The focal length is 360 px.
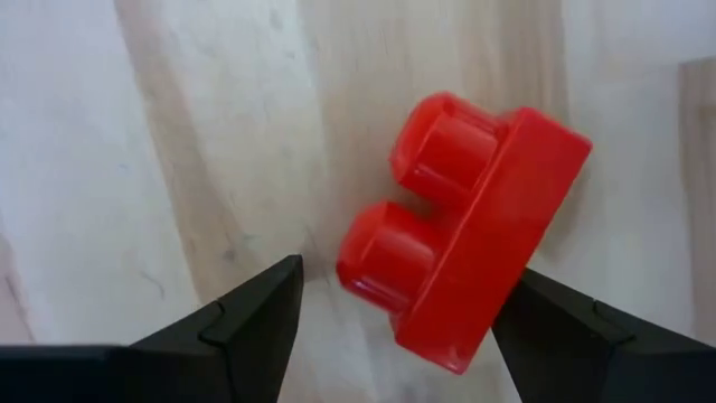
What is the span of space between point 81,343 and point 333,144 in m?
0.10

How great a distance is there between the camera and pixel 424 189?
85 mm

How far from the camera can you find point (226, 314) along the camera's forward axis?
6.8 centimetres

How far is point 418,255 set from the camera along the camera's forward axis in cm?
8.4

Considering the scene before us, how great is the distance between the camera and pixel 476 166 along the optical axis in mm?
79

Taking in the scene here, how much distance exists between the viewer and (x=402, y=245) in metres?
0.09

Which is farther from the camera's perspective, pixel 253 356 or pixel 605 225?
pixel 605 225

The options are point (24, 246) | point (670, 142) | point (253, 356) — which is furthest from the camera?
point (670, 142)

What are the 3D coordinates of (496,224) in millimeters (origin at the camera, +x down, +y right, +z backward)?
(4, 29, -79)

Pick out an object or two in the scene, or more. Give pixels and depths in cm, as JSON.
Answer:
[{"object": "red two-stud brick", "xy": [470, 234], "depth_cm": 7.9}]

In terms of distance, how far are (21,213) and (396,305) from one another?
104 mm

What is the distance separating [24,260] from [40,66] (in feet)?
0.17

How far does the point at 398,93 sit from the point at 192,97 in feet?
0.19

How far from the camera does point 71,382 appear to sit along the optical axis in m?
0.04

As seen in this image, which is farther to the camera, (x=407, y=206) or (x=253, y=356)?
(x=407, y=206)

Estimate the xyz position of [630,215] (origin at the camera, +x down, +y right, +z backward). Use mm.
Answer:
(4, 98, -131)

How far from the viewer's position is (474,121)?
8.0 centimetres

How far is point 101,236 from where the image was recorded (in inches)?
4.02
